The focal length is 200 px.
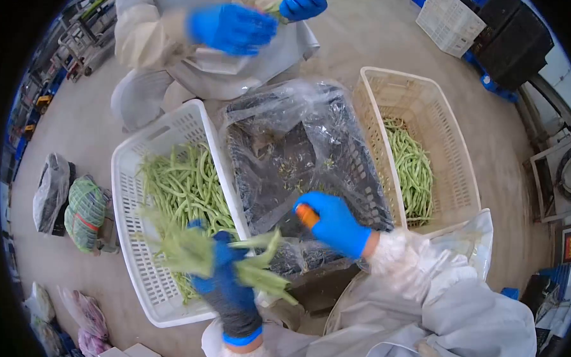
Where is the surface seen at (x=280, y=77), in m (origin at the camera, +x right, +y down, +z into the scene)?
(-0.025, -0.395, 0.698)

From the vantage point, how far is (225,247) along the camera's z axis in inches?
8.86

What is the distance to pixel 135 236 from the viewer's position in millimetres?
498

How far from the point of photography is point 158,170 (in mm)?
682

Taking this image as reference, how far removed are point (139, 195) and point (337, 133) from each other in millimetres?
758

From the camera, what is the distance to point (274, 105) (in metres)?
0.540

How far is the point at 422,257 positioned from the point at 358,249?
0.112 metres

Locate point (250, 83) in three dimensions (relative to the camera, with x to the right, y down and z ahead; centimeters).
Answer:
(-14.2, -37.3, 70.0)

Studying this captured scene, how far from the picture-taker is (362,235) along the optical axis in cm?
28.8

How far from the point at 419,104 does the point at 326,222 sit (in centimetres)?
87.3

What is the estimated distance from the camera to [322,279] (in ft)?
2.219

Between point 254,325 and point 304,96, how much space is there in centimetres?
55.9

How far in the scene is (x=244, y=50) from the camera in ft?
0.832

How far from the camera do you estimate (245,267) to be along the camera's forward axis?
9.24 inches

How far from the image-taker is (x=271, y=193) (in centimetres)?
59.1

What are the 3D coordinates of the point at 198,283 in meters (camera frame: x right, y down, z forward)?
(-0.113, 0.128, 0.204)

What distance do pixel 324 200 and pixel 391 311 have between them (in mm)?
339

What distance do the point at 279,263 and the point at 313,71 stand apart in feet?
3.507
